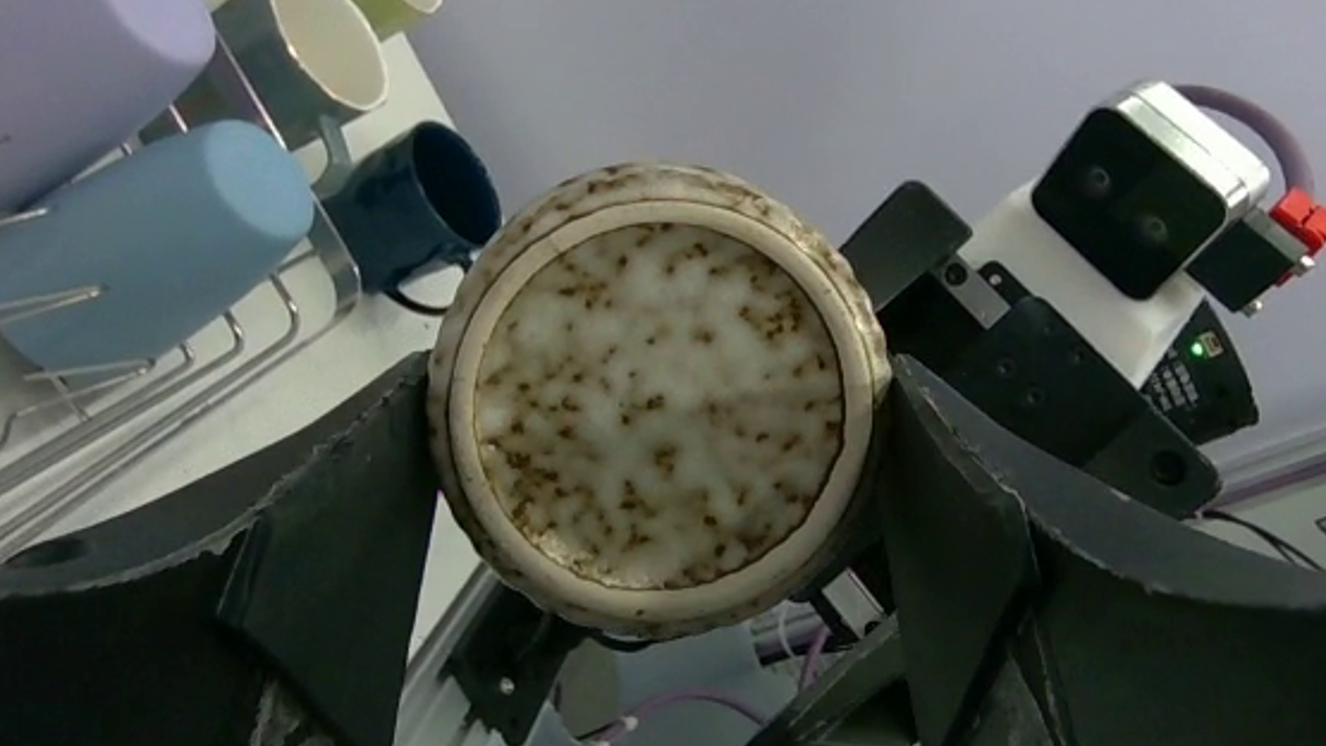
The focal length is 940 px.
Length of the light blue cup at (185, 221) (longest side)?
Answer:
123 mm
Need the farther of the lavender cup at (68, 51) and the dish rack from the camera.
Answer:
The dish rack
Looking at the light blue cup at (185, 221), how wide is it?
Answer:
69 mm
